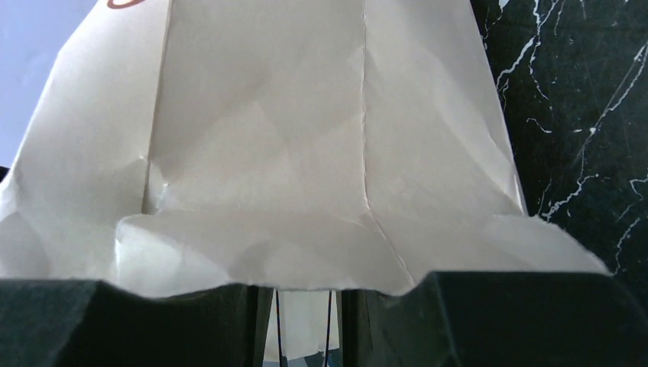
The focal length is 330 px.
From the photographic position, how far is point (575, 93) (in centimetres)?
14.0

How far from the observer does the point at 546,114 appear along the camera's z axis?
151 mm

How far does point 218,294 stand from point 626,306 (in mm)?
64

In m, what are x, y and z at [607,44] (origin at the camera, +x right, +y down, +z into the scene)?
(0.112, -0.056, 0.130)

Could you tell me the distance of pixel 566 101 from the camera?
14.3cm

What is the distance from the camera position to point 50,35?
18.27 inches

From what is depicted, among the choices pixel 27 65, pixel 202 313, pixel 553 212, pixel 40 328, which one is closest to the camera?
pixel 40 328

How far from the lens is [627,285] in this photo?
12.7 cm

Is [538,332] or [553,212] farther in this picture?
[553,212]

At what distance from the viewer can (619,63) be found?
4.99 inches

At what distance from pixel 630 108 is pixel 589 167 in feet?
0.08

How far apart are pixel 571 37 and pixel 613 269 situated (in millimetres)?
98

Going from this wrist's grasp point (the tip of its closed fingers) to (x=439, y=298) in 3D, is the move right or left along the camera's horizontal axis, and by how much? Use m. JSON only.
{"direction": "right", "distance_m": 0.021}

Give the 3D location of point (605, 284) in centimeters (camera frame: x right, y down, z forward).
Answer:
(3.0, 1.0, 3.4)

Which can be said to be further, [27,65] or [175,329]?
[27,65]

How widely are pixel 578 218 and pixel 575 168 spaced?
0.84 inches

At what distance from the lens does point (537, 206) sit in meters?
0.16

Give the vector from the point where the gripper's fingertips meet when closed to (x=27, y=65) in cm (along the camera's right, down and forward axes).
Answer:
(-41.9, -19.2, 32.2)

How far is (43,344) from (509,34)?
0.661ft

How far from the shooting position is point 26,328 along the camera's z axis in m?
0.03

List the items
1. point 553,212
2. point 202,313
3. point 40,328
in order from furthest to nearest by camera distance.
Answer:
point 553,212 > point 202,313 > point 40,328

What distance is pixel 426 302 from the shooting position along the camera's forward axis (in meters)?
0.04

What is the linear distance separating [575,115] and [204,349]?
16.4 cm

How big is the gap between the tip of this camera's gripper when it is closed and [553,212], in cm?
11.3

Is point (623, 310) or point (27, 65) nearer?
point (623, 310)

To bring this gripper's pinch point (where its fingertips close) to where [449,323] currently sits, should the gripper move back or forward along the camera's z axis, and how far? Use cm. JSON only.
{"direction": "back", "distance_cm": 11.4}

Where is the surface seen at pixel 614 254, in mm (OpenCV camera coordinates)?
(115, 27, 130)
